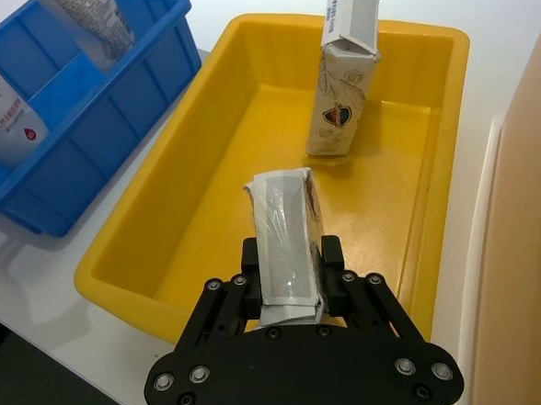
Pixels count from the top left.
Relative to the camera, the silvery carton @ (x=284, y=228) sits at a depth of 15.2 cm.
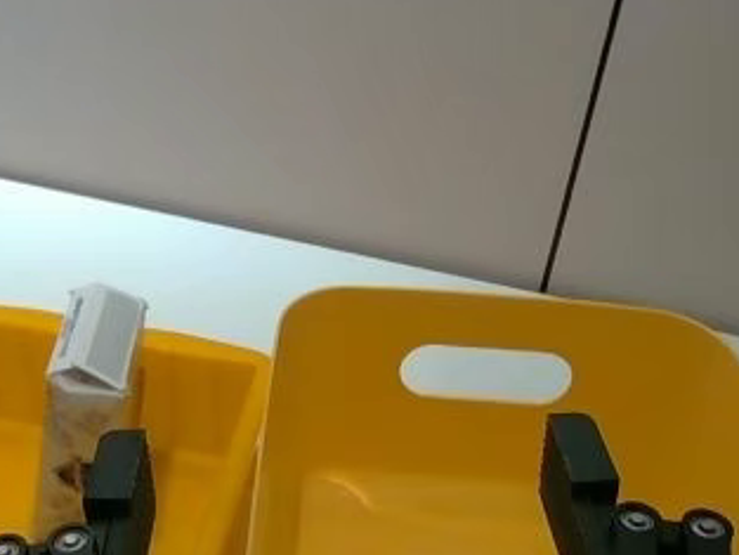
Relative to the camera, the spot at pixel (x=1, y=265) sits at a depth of 55.5 cm.
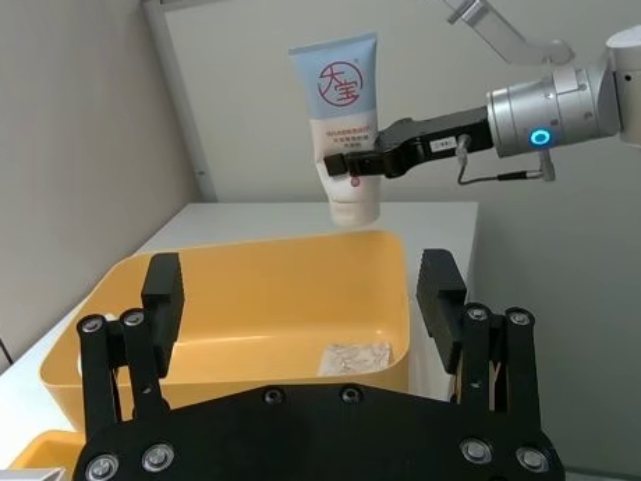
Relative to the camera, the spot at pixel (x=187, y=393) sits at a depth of 38.5 cm.
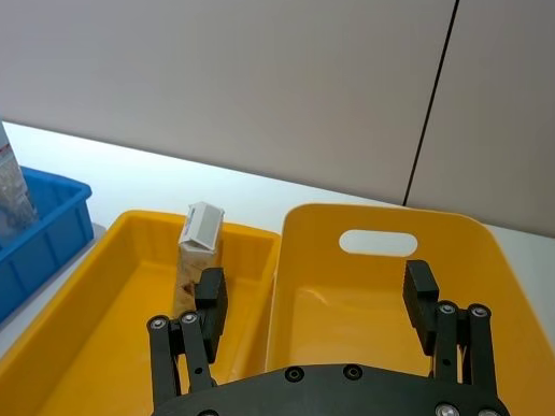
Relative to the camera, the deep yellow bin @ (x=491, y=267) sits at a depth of 34.6 cm.
